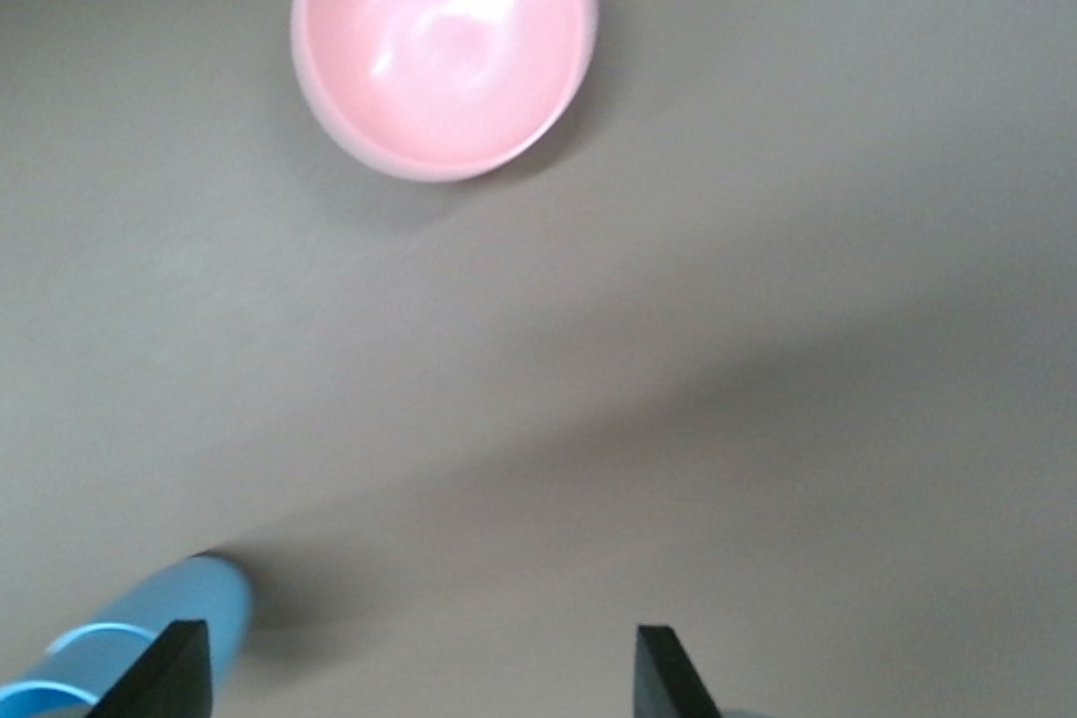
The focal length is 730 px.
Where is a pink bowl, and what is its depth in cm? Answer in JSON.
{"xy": [444, 33], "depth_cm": 37.5}
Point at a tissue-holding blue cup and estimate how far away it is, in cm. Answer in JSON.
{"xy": [97, 652], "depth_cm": 32.4}
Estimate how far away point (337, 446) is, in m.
0.426
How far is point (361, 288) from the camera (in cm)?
41.0
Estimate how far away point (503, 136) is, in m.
0.362
